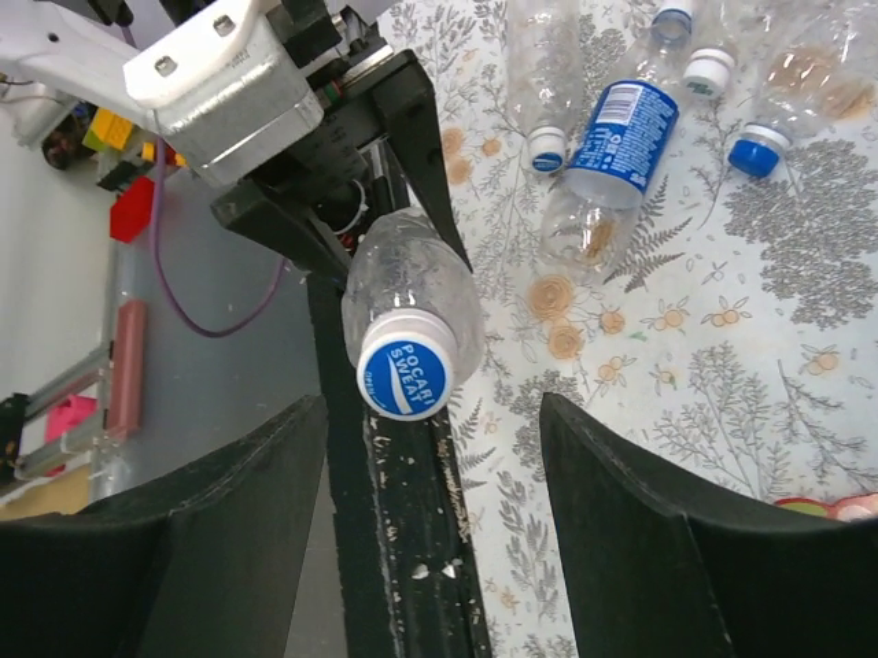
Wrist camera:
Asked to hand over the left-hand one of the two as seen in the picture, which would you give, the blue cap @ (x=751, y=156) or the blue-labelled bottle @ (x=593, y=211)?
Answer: the blue-labelled bottle
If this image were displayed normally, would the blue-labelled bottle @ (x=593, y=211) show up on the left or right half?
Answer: right
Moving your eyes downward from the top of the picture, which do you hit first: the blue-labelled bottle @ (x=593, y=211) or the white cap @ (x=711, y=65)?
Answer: the white cap
